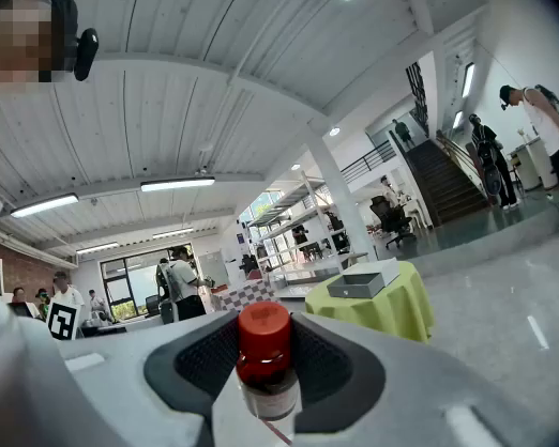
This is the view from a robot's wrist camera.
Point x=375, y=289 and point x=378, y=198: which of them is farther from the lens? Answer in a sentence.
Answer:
Point x=378, y=198 sits farther back.
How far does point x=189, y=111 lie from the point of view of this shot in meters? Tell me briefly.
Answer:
Looks like 1.56 m.
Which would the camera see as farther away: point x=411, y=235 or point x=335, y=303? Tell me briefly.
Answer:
point x=411, y=235
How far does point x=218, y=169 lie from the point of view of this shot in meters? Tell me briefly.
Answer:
Approximately 2.93 m.
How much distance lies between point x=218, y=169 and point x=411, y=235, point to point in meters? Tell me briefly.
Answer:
4.02 m
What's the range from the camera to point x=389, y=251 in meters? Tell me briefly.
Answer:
Close to 2.73 m.
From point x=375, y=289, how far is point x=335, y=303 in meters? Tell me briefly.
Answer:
About 0.18 m, straight-line.
